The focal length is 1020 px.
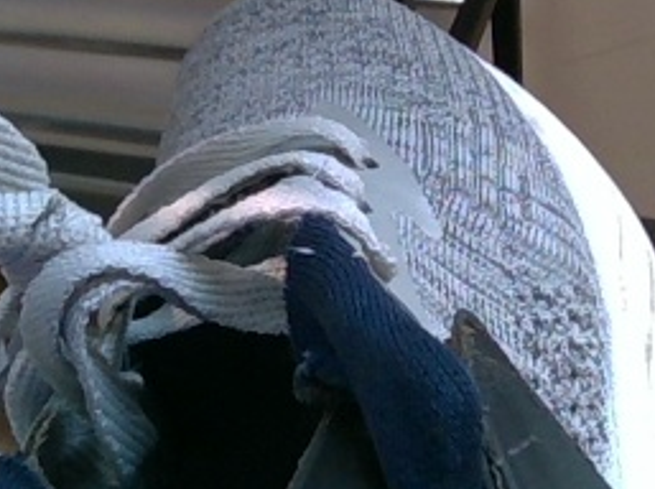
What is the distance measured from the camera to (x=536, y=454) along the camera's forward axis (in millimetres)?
77

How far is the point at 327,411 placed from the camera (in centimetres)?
8.2

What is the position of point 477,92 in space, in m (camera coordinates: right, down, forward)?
(0.026, -0.026, 0.175)

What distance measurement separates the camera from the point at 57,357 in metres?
0.107

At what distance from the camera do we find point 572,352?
135mm

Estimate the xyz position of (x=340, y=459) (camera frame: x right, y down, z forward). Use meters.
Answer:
(0.001, 0.015, 0.076)

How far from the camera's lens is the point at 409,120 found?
0.530ft

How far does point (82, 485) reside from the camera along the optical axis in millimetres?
107

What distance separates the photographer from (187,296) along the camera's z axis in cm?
10.5

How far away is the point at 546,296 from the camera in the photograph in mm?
139

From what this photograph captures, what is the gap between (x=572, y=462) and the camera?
77 millimetres
